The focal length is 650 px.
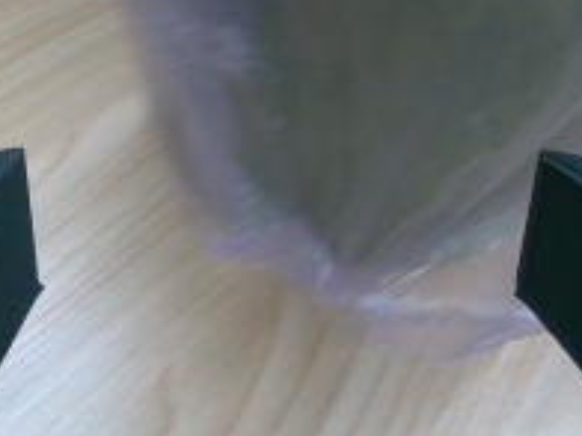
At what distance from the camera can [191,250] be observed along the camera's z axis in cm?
21.9

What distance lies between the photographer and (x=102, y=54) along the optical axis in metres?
0.28

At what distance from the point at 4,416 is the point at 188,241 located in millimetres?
79

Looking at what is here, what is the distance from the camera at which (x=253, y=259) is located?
221mm

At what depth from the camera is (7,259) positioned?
85 millimetres

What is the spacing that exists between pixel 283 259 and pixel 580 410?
0.10 m

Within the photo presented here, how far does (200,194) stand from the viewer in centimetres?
23.4

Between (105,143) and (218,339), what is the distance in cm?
9.6

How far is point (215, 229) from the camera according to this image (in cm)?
22.6

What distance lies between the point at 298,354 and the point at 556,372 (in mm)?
81

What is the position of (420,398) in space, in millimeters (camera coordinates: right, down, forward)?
(37, 53, 198)

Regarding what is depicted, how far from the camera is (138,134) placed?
25.3cm

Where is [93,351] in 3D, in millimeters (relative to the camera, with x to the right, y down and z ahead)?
(-59, 40, 191)

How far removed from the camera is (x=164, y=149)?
250 millimetres

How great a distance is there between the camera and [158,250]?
0.713 feet

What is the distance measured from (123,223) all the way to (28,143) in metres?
0.06

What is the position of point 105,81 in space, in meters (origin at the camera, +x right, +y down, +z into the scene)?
(-0.081, -0.059, 0.270)
